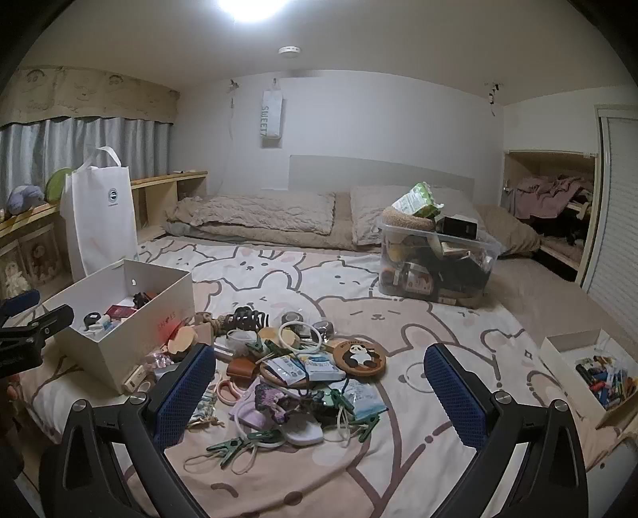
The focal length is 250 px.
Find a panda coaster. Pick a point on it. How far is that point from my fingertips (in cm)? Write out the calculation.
Where the fingertips would meet: pixel (323, 341), depth ≈ 12.9 cm
Panda coaster: pixel (355, 357), depth ≈ 41.4 cm
Ahead = object depth − fingertip depth = 41.4 − 12.9 = 28.5 cm
Right of the fingertips ≈ 5.9 cm
Down from the fingertips ≈ 11.0 cm
Straight-line distance = √(ahead² + right² + down²) = √(28.5² + 5.9² + 11.0²) = 31.1 cm
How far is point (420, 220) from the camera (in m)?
0.592
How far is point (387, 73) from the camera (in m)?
1.050
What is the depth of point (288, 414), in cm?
27.3
